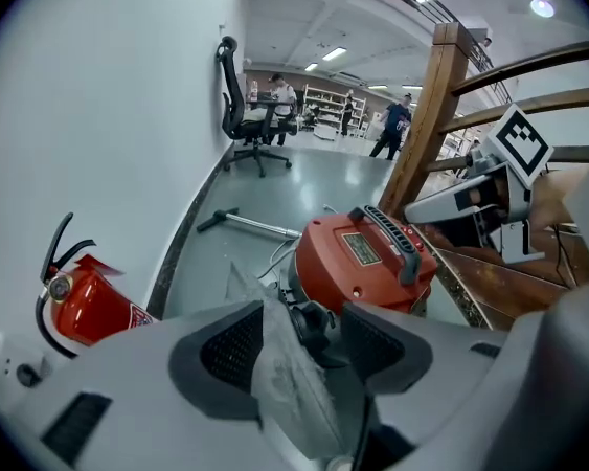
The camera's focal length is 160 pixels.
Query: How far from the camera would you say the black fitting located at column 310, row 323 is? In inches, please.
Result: Depth: 6.8 inches.
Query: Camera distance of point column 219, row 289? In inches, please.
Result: Around 22.8 inches.
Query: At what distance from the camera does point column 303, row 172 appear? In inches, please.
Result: 61.8 inches or so.
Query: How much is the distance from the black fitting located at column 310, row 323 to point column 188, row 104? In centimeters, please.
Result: Approximately 108.0 centimeters.
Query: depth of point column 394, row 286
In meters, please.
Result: About 0.175 meters from the camera.
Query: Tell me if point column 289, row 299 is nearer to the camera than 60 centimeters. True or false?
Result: True
